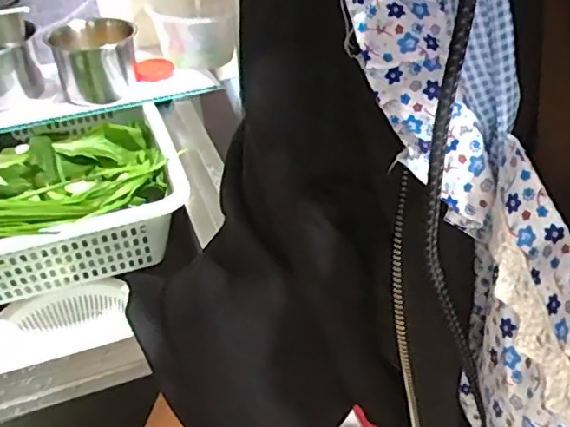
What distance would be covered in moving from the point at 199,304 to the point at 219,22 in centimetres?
78.0

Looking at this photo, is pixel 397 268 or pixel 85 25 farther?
pixel 85 25

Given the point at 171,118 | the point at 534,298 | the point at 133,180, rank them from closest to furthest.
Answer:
the point at 534,298 → the point at 133,180 → the point at 171,118

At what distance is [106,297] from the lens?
0.82m

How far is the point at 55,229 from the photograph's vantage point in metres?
0.68

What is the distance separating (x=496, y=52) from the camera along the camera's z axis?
193mm

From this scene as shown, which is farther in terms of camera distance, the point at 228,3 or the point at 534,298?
the point at 228,3

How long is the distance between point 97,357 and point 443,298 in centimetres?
40.8

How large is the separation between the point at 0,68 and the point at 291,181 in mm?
799

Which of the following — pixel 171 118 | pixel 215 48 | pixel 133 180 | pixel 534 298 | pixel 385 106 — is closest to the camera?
pixel 534 298

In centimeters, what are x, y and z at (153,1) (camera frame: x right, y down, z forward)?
(-22.9, -37.0, 101.3)

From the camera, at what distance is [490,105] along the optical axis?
7.85 inches

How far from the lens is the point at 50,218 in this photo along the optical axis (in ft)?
2.28

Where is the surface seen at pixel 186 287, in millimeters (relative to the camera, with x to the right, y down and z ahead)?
(-59, 45, 349)

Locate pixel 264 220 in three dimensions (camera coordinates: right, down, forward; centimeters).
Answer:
(-1.0, 0.4, 29.2)

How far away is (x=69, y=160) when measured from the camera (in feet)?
2.72

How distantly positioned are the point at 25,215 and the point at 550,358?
0.65m

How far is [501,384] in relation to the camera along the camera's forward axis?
0.656ft

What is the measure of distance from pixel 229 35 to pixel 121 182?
0.40 m

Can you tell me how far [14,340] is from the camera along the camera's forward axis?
2.614ft

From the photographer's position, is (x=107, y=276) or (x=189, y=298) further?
(x=107, y=276)

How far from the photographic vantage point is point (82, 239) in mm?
721

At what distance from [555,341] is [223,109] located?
1.03 metres
